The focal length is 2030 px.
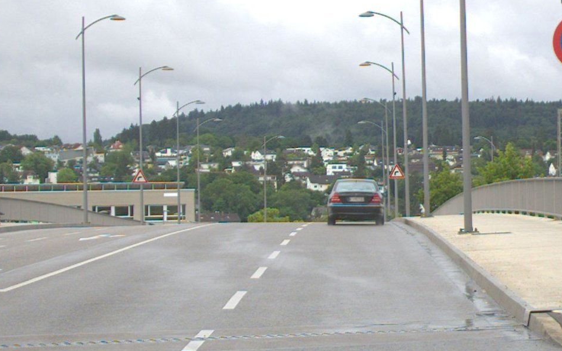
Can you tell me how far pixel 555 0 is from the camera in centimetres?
2002

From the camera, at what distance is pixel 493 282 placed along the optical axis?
87.8 ft

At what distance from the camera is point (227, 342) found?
18582 millimetres

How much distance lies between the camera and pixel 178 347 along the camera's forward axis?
58.5ft

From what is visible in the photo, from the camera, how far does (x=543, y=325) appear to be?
19412mm

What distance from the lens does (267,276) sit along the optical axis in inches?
1155

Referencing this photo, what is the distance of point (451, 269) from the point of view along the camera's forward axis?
30681 mm

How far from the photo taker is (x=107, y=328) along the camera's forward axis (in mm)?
20239

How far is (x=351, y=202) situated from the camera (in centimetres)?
5940
